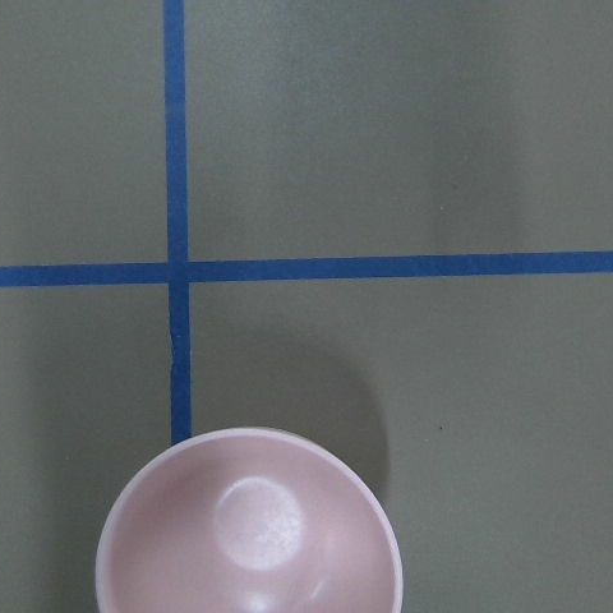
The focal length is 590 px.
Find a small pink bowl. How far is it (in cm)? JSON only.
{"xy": [243, 520], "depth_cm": 28.1}
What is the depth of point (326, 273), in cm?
28.5
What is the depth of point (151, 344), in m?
0.291
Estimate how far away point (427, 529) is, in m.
0.287
